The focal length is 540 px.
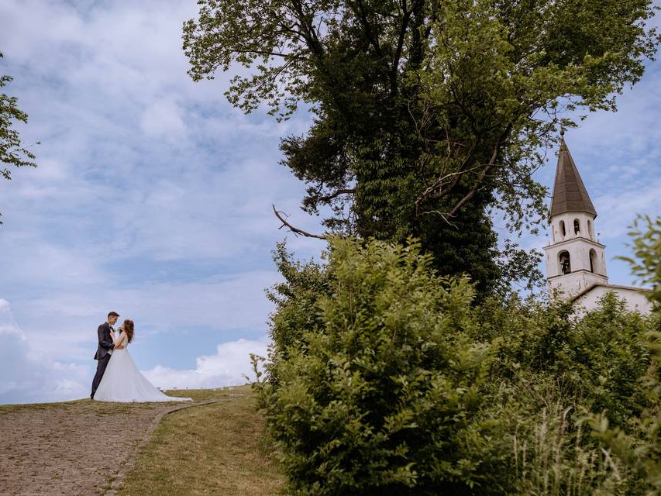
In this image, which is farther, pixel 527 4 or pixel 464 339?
pixel 527 4

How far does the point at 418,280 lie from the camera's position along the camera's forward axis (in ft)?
22.8

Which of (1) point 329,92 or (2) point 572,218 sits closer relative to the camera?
(1) point 329,92

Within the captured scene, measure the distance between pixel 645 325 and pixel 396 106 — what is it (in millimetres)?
14386

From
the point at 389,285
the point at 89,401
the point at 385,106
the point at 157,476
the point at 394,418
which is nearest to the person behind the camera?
the point at 394,418

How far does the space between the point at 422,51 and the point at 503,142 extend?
18.5 feet

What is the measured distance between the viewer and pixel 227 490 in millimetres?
9610

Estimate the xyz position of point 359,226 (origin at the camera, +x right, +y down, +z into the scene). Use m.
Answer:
(1.18, -0.87, 22.16)

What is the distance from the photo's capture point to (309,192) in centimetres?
2624

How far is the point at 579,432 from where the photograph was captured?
6.51 metres

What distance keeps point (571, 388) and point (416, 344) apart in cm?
611

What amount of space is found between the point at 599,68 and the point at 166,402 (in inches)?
803

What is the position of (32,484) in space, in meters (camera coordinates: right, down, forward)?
(-4.79, 3.80, 8.80)

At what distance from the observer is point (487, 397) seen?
7.08 m

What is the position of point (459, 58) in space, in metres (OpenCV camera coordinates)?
(3.81, -5.57, 15.88)

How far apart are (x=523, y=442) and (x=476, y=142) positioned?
11889 millimetres

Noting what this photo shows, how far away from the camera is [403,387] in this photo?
229 inches

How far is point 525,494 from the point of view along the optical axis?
5.98 metres

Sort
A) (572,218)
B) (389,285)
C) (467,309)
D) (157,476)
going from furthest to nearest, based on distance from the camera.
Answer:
(572,218), (157,476), (467,309), (389,285)

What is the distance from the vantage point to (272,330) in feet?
47.7

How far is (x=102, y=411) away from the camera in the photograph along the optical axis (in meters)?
15.2

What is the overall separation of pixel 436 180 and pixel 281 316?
7.49m

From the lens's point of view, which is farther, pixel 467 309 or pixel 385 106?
pixel 385 106
